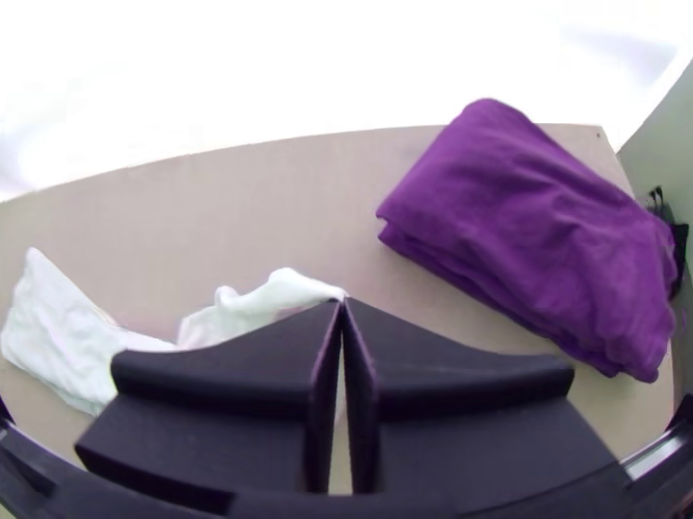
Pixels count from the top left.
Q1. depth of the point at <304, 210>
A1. approx. 33.8 cm

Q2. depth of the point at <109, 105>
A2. approx. 35.4 cm

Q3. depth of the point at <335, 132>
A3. approx. 37.8 cm

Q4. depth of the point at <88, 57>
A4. approx. 39.1 cm

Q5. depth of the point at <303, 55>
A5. approx. 34.0 cm

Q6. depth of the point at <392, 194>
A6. approx. 27.5 cm

